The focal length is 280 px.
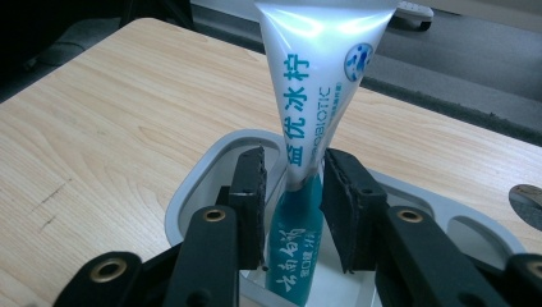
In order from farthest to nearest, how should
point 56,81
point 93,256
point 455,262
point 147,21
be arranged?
1. point 147,21
2. point 56,81
3. point 93,256
4. point 455,262

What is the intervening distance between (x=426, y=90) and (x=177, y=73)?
48.54 inches

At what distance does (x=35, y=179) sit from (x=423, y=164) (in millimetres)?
377

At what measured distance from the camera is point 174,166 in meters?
0.270

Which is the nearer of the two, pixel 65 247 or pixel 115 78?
pixel 65 247

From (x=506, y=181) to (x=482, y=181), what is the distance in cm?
2.5

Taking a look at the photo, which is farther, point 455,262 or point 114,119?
point 114,119

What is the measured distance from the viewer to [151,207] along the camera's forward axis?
9.57 inches

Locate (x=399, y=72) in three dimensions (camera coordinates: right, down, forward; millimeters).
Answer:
(616, -387, 1320)

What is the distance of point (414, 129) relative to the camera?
0.308 m

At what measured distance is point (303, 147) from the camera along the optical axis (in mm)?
86

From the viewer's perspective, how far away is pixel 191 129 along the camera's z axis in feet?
0.983

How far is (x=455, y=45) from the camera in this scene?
1.469 metres

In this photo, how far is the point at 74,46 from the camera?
4.482 ft

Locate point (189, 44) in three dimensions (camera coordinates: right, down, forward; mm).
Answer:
(-115, -155, 393)

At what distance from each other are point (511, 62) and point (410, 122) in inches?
62.01

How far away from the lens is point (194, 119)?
0.308 meters

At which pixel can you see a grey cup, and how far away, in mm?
(192,192), 136 mm
